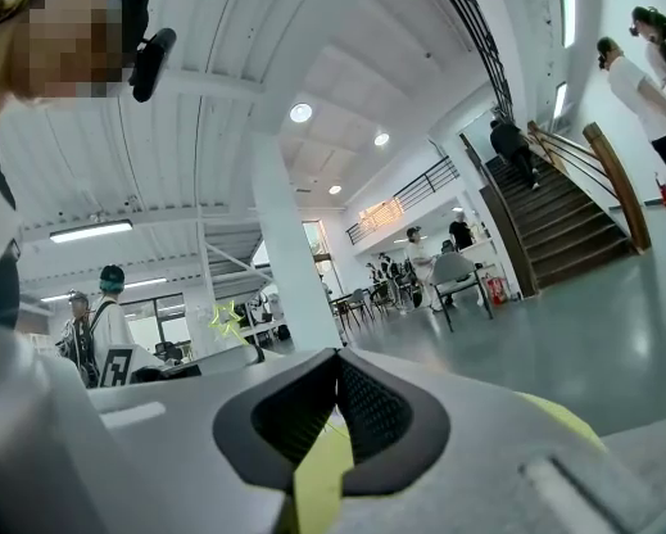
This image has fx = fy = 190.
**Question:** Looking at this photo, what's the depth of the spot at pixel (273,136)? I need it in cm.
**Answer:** 152.5 cm or so.

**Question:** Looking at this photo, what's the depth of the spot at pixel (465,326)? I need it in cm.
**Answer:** 176.2 cm or so.

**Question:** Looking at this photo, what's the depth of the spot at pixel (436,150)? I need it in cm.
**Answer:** 549.7 cm or so.

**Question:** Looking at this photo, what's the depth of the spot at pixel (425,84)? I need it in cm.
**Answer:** 429.3 cm or so.

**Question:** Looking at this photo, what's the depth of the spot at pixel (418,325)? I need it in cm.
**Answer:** 254.5 cm or so.

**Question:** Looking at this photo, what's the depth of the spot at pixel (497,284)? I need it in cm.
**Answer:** 181.8 cm or so.

